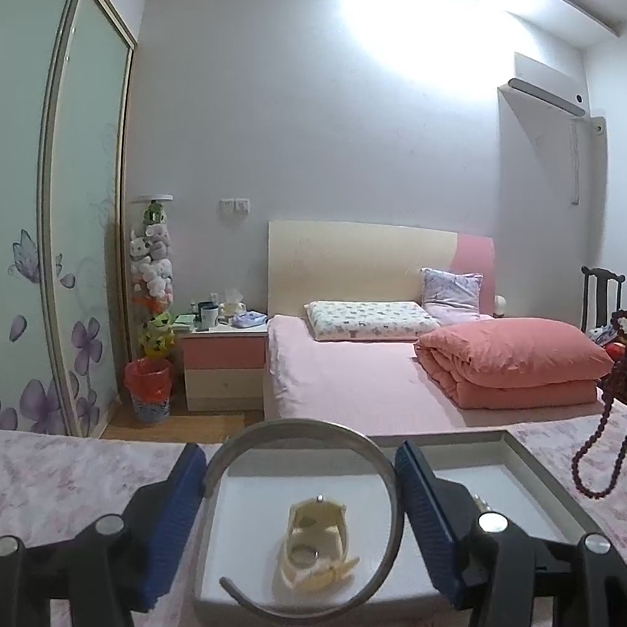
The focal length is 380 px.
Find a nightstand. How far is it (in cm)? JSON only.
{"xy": [222, 358], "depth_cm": 193.9}
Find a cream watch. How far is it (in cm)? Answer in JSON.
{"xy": [315, 560], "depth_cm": 26.5}
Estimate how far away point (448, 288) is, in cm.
213.6
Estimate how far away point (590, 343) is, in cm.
116.2
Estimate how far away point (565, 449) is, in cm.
40.9
